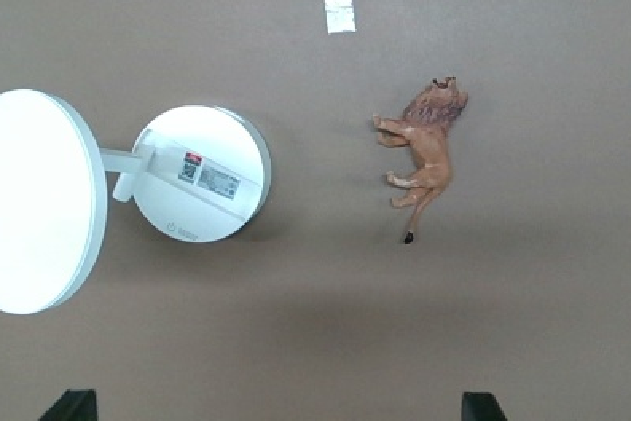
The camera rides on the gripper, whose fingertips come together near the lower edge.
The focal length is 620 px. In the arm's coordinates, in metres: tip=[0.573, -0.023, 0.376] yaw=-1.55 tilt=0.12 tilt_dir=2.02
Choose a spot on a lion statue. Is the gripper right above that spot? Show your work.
Lion statue: pixel (431, 114)
Spot straight below the gripper: (355, 182)
Error right in the image ≈ 0.064 m
Error up in the image ≈ 0.060 m
Image right, in the arm's axes = (cos(yaw), sin(yaw)) = (cos(-1.55), sin(-1.55)) = (0.021, -1.000)
Image up, in the arm's axes = (-sin(yaw), cos(yaw)) = (1.000, 0.021)
Move = error right * image right + error up * image up = 0.064 * (0.021, -1.000) + 0.060 * (1.000, 0.021) = (0.061, -0.063) m
Goal = tip + move = (0.573, -0.023) + (0.061, -0.063) = (0.634, -0.086) m
Length of the move = sqrt(0.061^2 + (-0.063)^2) = 0.088 m
Lined up (within 0.02 m)? 0.088 >= 0.02, so no
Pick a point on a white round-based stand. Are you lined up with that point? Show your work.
White round-based stand: pixel (26, 182)
Spot straight below the gripper: (355, 182)
Error right in the image ≈ -0.157 m
Error up in the image ≈ 0.039 m
Image right, in the arm's axes = (cos(yaw), sin(yaw)) = (cos(-1.55), sin(-1.55)) = (0.021, -1.000)
Image up, in the arm's axes = (-sin(yaw), cos(yaw)) = (1.000, 0.021)
Move = error right * image right + error up * image up = -0.157 * (0.021, -1.000) + 0.039 * (1.000, 0.021) = (0.036, 0.158) m
Goal = tip + move = (0.573, -0.023) + (0.036, 0.158) = (0.609, 0.135) m
Length of the move = sqrt(0.036^2 + 0.158^2) = 0.162 m
Lined up (within 0.02 m)? 0.162 >= 0.02, so no
